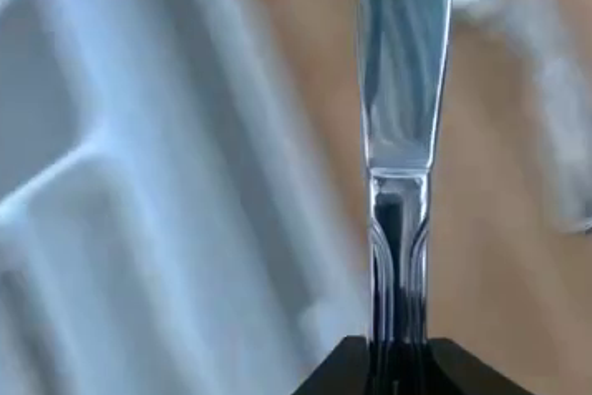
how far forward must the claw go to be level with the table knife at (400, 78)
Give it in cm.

0.7cm

